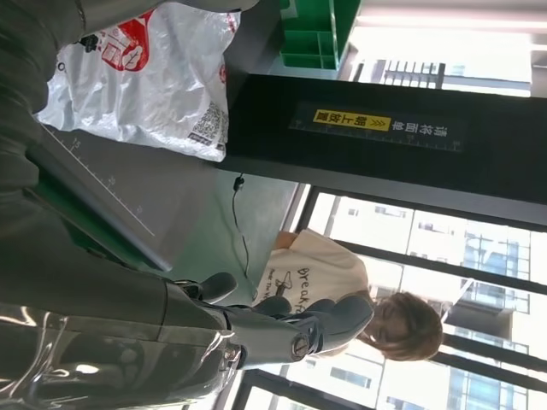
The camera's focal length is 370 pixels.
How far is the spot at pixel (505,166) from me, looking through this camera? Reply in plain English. Maybe 0.376 metres.
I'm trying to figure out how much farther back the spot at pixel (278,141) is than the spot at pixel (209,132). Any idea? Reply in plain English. That's about 0.098 metres.
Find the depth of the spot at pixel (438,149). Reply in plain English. The depth is 0.403 metres.
